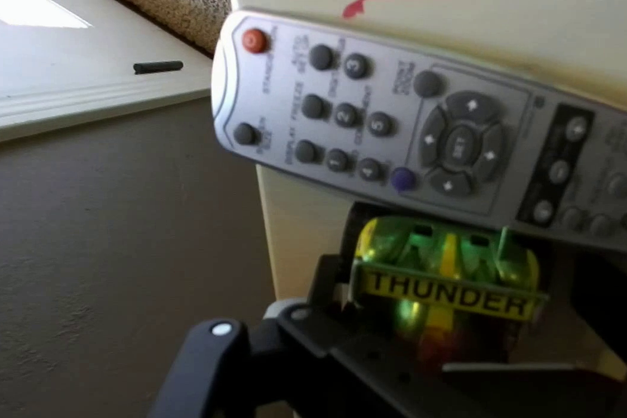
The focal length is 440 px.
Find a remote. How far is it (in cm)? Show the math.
Location: (397, 121)
Opposite edges: (467, 223), (506, 68)
Span in the image = √((506 - 467)² + (223 - 68)²) = 160 px
Real span ≈ 4.4 cm
Depth = focal length × real span / span in the image = 440 × 4.4 / 160 = 12.1 cm
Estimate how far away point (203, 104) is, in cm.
67.0
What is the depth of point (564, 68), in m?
0.13
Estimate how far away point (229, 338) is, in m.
0.10
